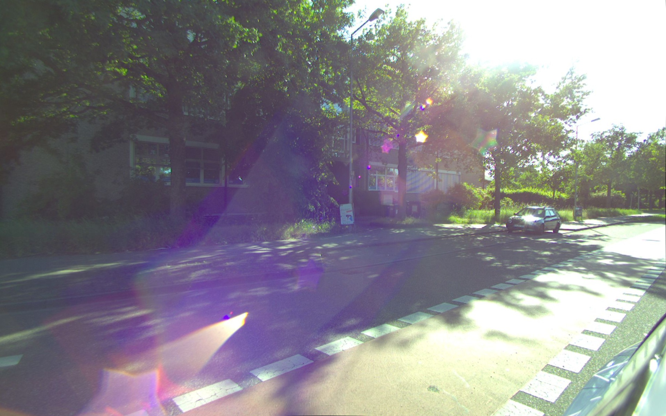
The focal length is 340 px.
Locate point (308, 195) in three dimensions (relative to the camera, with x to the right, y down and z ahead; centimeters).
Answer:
(-91, -38, 1556)

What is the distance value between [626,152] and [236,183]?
182ft

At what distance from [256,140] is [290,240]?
5952 mm

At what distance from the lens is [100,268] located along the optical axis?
690 cm

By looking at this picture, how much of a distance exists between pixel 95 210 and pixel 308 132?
26.7 feet

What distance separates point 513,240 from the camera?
1455 centimetres

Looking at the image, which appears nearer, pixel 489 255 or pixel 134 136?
pixel 489 255

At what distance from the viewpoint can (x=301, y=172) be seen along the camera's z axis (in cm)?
1491

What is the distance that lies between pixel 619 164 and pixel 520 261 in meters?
50.5

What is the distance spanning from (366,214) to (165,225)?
15.4 m

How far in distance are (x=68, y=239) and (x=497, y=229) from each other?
719 inches

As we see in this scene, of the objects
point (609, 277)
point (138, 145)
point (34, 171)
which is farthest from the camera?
point (138, 145)

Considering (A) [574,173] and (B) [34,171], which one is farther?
(A) [574,173]

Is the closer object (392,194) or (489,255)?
(489,255)

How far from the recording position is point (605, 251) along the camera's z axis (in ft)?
36.4

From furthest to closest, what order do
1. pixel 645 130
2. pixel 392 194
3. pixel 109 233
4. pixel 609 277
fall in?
pixel 645 130 > pixel 392 194 > pixel 109 233 > pixel 609 277

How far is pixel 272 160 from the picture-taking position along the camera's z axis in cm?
1498

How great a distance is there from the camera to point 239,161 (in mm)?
18468

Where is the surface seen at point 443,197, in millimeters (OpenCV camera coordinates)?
(10188, -539, 30469)

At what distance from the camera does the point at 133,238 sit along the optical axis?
9.55 m

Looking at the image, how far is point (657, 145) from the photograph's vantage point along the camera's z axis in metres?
41.0

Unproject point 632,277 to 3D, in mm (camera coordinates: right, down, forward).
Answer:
(6229, 1457, 7059)

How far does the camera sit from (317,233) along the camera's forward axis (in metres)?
13.3
